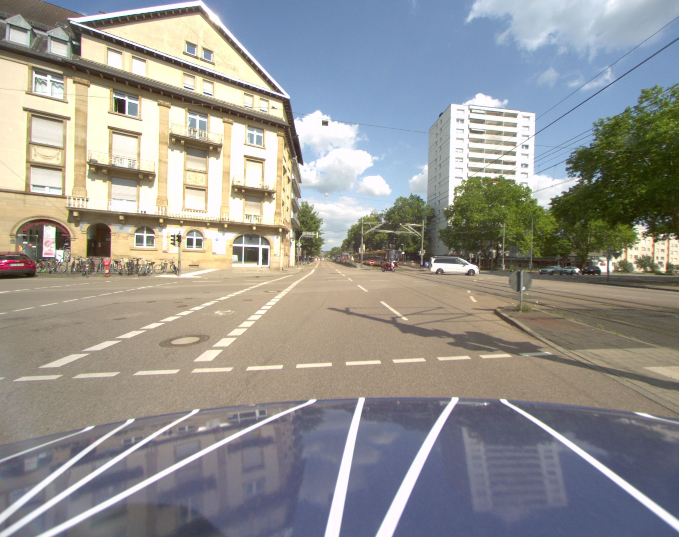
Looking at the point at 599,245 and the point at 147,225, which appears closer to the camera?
the point at 147,225

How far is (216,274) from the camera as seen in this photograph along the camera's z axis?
25627 mm

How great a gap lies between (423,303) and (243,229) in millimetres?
22541

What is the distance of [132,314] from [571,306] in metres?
14.8

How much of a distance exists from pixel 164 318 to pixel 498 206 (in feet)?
205

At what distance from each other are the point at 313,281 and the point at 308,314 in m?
11.0

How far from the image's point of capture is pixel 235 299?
36.6ft

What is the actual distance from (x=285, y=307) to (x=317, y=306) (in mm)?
1089

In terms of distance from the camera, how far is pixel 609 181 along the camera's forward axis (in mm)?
24698

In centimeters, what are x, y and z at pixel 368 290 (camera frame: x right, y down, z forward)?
(151, 108, 1384)

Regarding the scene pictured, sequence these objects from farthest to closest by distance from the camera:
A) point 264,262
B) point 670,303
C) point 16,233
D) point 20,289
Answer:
1. point 264,262
2. point 16,233
3. point 20,289
4. point 670,303

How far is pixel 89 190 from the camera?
23.0 meters

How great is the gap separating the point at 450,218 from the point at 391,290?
56.1 meters

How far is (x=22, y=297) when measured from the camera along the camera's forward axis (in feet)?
38.0

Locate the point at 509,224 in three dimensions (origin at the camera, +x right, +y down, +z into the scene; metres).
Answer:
(35.71, -9.17, 54.73)

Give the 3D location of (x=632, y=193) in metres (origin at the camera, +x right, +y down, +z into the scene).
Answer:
(27.01, -6.88, 23.00)

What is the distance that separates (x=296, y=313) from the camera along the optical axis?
849 cm

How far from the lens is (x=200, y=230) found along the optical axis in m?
26.5

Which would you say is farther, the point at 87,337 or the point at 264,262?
the point at 264,262

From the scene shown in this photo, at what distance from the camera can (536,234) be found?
62.4 meters

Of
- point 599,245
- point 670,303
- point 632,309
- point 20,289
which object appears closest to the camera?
point 632,309

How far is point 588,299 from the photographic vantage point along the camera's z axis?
39.5 feet

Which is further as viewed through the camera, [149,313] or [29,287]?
[29,287]
